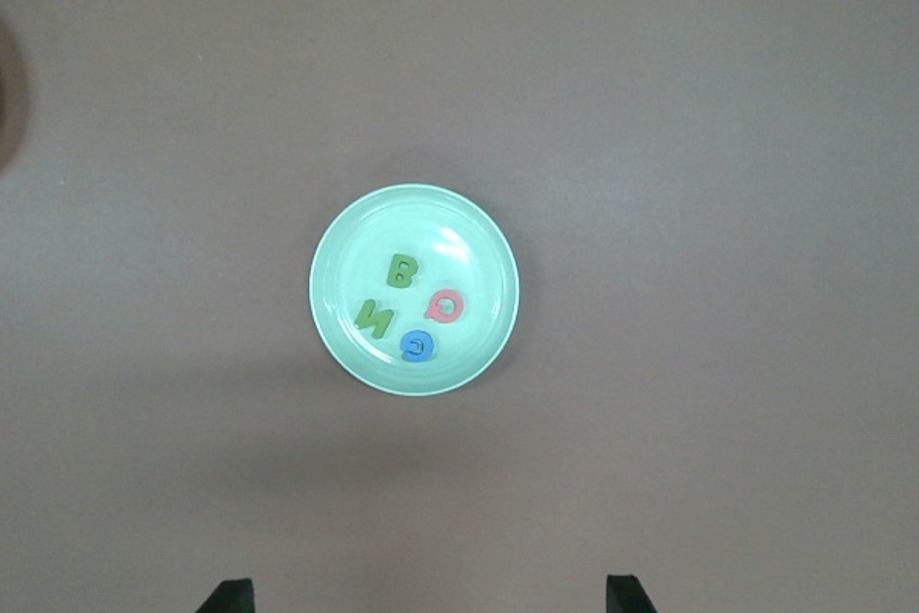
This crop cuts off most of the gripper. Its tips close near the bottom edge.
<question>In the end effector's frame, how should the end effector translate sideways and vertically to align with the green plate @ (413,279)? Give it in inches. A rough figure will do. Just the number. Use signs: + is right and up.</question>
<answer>[-2, 4]</answer>
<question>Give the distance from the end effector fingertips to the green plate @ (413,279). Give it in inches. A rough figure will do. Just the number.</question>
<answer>18</answer>
